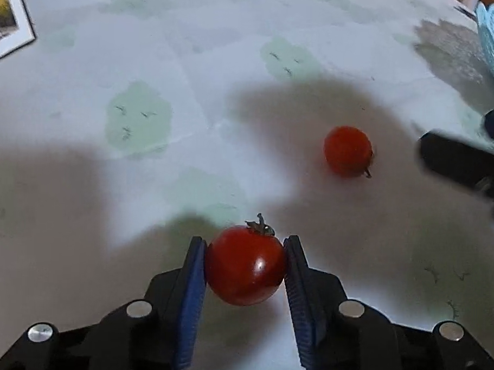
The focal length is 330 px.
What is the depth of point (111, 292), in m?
0.133
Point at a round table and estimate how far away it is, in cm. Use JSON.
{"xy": [140, 106], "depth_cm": 21.0}
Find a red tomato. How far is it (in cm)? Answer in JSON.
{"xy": [246, 265], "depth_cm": 10.5}
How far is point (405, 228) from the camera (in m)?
0.160
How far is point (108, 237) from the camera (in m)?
0.150
